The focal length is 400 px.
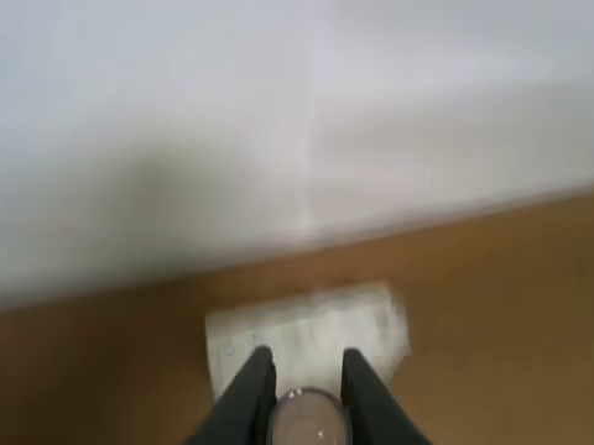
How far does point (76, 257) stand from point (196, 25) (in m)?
0.325

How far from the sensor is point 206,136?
0.371 metres

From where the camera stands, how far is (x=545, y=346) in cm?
44.6

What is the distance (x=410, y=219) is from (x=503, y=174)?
140mm

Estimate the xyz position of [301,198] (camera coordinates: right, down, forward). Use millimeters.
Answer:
(6, -28, 477)

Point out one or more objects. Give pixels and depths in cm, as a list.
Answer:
- rack [305, 336]: 39.7 cm
- test tube [311, 415]: 7.5 cm

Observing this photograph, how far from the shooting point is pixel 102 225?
443mm

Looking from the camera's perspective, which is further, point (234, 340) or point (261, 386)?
point (234, 340)

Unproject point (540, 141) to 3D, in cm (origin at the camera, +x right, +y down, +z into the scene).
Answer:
(30.5, -10.1, 49.1)

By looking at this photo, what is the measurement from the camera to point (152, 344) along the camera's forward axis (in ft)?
1.425

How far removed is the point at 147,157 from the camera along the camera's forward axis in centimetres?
37.7

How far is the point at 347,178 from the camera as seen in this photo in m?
0.465

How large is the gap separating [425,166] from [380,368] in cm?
24.1

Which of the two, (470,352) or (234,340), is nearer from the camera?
(234,340)

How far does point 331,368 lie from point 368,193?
21.4cm

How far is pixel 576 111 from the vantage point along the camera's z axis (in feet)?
1.498

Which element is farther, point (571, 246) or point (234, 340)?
point (571, 246)

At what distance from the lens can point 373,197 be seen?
0.508 meters
